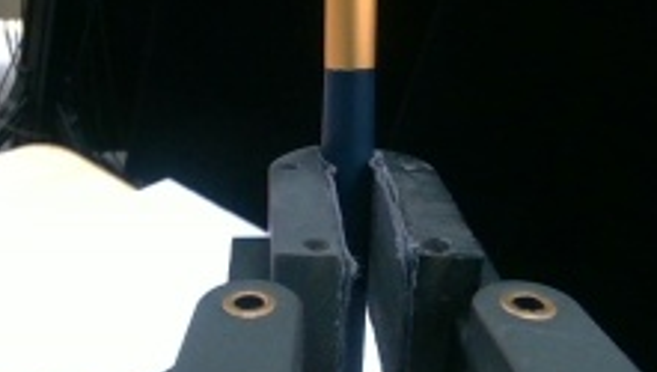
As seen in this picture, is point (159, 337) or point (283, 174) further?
point (159, 337)

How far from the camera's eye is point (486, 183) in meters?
0.983

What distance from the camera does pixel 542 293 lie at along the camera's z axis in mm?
79

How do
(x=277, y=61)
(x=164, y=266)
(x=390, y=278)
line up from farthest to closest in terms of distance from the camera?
(x=277, y=61) > (x=164, y=266) > (x=390, y=278)

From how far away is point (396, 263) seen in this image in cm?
8.7

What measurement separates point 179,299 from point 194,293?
0.010m

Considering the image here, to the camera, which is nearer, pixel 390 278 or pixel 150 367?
pixel 390 278

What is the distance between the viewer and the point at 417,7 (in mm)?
965

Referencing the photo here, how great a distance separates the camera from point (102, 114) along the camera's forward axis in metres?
1.324

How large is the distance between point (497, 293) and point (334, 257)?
0.020m

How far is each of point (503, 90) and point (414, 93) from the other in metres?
0.130

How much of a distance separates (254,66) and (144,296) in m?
0.865

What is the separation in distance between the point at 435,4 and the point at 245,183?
0.478 meters

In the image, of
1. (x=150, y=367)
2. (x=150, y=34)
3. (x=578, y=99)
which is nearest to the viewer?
(x=150, y=367)

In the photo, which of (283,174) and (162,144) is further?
(162,144)

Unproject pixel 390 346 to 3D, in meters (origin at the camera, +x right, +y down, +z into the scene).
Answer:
(0.008, 0.022, 0.089)

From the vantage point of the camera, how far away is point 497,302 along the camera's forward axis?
0.076 metres

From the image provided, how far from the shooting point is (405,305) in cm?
8.3

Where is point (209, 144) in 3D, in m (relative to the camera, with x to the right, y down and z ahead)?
(-0.229, -0.079, 1.225)

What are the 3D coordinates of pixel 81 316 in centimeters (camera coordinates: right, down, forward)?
(-10.8, 5.7, 27.5)

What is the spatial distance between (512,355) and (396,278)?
0.022m

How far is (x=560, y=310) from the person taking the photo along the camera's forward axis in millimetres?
75

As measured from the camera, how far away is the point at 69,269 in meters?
0.300
